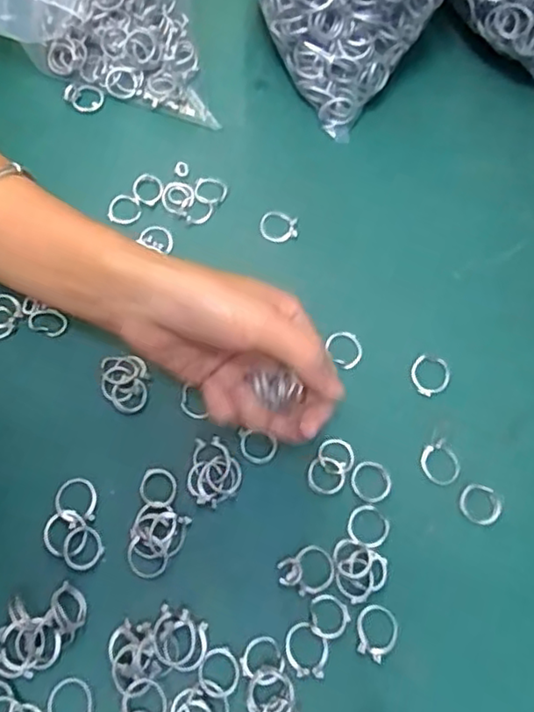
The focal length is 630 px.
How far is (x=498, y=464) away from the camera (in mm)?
383

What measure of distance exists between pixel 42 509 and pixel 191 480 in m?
0.080

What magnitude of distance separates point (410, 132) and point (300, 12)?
117 mm

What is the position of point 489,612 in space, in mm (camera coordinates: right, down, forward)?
(111, 126, 359)

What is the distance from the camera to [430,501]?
14.67 inches

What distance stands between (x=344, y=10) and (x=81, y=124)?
19.1cm

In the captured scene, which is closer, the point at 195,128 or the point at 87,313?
the point at 87,313

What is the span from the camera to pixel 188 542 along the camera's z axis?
13.67 inches

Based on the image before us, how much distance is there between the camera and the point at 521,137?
17.68 inches

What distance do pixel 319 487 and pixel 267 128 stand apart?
0.794 ft

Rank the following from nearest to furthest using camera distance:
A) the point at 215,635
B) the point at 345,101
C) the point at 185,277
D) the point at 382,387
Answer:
1. the point at 185,277
2. the point at 215,635
3. the point at 382,387
4. the point at 345,101

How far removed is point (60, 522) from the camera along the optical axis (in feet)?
1.106

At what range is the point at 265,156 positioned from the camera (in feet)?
1.387

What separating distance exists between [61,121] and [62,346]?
0.165 metres

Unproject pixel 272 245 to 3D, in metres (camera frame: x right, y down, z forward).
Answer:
(0.003, -0.073, 0.405)

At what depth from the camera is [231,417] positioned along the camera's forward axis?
0.319m

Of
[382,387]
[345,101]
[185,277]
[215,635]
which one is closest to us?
[185,277]

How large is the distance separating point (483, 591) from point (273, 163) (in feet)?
0.914

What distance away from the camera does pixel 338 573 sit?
0.353 meters

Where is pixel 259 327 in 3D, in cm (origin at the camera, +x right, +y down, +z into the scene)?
(-0.4, -1.4, 28.8)

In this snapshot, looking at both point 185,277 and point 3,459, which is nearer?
point 185,277

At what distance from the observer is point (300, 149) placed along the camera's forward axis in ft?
1.406
